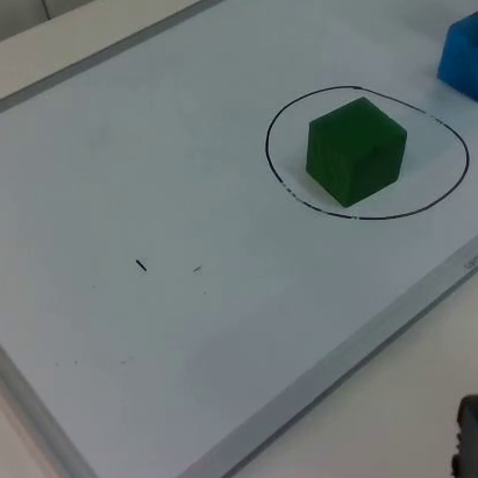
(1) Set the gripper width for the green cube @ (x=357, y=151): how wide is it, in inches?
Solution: roughly 2.9 inches
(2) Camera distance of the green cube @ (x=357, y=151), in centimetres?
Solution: roughly 49.0 centimetres
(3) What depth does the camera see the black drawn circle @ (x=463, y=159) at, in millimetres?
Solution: roughly 551 millimetres
